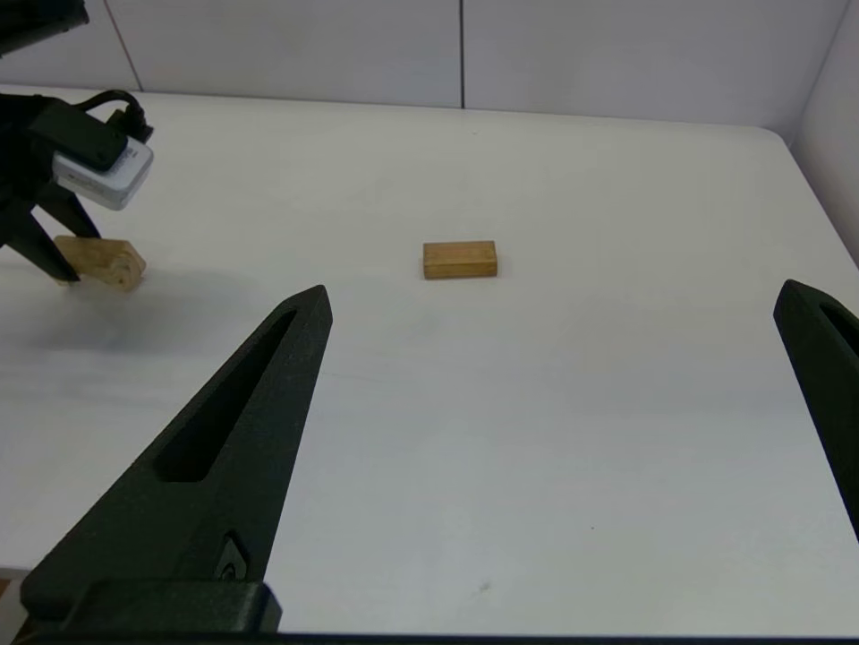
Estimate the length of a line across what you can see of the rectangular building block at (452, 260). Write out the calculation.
Actual size ≈ 5.8 cm
Edges: (423, 262), (497, 258)
Apparent size = √((497 − 423)² + (262 − 258)²) = 74 px
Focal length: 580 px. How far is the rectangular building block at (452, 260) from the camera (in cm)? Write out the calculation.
Distance = focal length × actual size / apparent size = 580 × 5.8 / 74 = 45.5 cm
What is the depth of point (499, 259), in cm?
47.2
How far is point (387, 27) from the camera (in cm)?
61.3
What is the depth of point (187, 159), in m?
0.59
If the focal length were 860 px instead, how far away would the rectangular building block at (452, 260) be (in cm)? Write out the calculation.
Distance = focal length × actual size / apparent size = 860 × 5.8 / 74 = 67.4 cm
